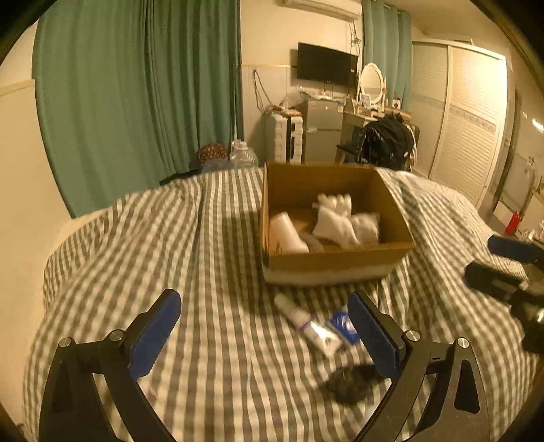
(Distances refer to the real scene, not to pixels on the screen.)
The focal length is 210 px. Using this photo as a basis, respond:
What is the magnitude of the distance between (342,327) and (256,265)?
0.164 meters

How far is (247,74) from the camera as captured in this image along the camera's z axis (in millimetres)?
1636

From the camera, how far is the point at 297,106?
1.745m

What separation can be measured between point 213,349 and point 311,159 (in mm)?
2006

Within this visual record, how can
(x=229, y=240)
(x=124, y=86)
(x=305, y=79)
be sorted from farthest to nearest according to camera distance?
(x=305, y=79) > (x=124, y=86) > (x=229, y=240)

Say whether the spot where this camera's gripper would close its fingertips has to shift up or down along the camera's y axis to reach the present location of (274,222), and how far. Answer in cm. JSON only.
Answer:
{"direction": "up", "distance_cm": 5.0}

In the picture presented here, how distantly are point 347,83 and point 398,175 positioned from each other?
79.59 inches

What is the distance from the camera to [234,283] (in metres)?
0.290

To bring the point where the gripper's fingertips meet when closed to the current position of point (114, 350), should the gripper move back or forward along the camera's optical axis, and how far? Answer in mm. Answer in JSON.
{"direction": "back", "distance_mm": 78}

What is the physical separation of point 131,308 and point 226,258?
0.546ft

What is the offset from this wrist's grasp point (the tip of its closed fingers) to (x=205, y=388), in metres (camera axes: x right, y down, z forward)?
(-0.058, 0.117, 0.026)

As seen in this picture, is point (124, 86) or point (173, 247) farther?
point (124, 86)

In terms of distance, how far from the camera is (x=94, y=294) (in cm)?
17.0

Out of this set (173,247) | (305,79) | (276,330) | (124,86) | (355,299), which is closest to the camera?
(355,299)

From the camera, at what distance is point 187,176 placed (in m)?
2.053

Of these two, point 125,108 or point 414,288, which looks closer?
point 414,288

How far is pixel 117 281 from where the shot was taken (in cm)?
19.7

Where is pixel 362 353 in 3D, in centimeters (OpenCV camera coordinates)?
(13.7, 17.1, 23.5)

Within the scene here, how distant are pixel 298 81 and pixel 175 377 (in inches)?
93.31

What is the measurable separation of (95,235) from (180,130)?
2009 mm

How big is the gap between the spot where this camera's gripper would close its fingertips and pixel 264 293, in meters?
0.188

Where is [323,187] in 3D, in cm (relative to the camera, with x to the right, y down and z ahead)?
(11.4, -8.6, 38.9)

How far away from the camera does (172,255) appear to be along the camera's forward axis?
0.289 meters

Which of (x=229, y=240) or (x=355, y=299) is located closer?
(x=355, y=299)

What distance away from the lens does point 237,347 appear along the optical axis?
0.211m

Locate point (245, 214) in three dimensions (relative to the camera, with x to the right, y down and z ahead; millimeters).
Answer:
(-38, -35, 409)

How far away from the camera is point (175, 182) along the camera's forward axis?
1.661 feet
